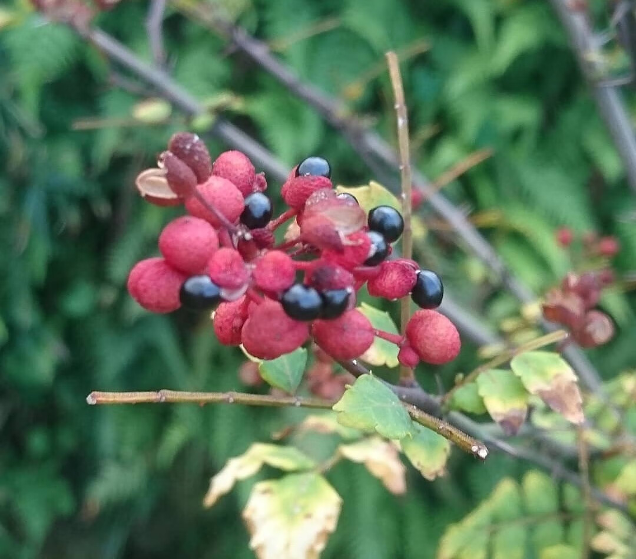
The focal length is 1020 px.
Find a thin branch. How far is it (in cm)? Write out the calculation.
Position in the image: (406, 188)
Endpoints: (391, 51), (408, 382)
Size in pixels = sqrt((408 - 391)**2 + (382 - 51)**2) = 331 px
Real size ~ 3.4 cm
Distance = focal length * real size / size in pixels = 1020 * 3.4 / 331 = 10.5 cm
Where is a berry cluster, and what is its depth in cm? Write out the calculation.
Position in the image: (288, 268)
Endpoints: (138, 189), (459, 336)
Size in pixels = sqrt((459 - 138)**2 + (336 - 189)**2) = 353 px
Real size ~ 3.0 cm
Distance = focal length * real size / size in pixels = 1020 * 3.0 / 353 = 8.7 cm
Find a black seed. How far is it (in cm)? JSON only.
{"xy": [301, 302], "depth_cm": 8.2}
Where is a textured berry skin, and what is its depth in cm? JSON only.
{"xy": [272, 332], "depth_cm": 8.4}
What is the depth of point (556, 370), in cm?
10.8
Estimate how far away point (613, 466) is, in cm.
14.6
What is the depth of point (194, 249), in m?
0.082
